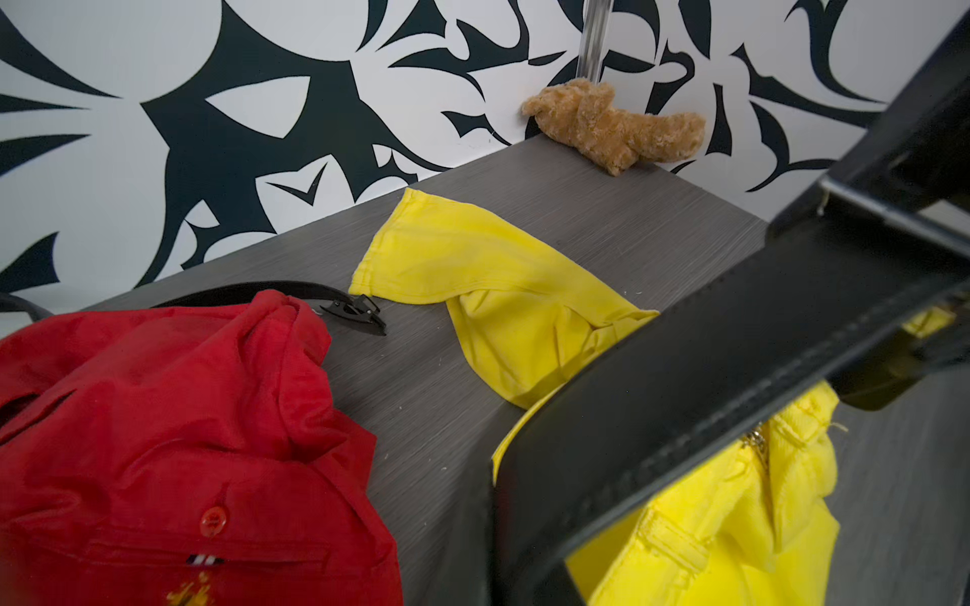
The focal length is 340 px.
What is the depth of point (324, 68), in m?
0.453
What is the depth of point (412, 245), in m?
0.458
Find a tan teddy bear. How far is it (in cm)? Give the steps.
Pixel: (614, 135)
Endpoints: (526, 100), (689, 156)
Span in pixels = sqrt((689 - 526)^2 + (156 - 100)^2) = 172 px
Physical span ≈ 30.9 cm
Depth = focal length * physical span / span in pixels = 340 * 30.9 / 172 = 61.1 cm
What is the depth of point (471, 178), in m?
0.619
